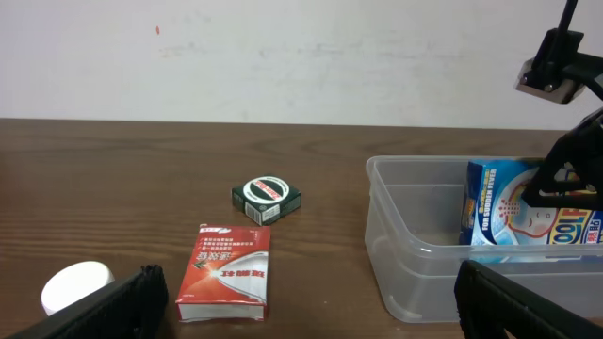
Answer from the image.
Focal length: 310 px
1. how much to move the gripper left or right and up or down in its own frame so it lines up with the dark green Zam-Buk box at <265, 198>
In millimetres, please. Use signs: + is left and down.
[47, 117]
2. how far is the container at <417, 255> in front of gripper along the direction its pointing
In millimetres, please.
99
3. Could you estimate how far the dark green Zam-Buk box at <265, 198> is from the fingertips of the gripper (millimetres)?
271
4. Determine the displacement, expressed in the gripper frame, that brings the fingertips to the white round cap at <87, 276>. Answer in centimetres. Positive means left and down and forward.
[11.8, 5.2, 5.2]
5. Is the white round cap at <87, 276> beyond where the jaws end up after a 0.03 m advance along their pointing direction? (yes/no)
yes
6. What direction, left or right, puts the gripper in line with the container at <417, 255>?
right
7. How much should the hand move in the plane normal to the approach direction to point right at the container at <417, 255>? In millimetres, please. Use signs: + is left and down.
[-82, 79]
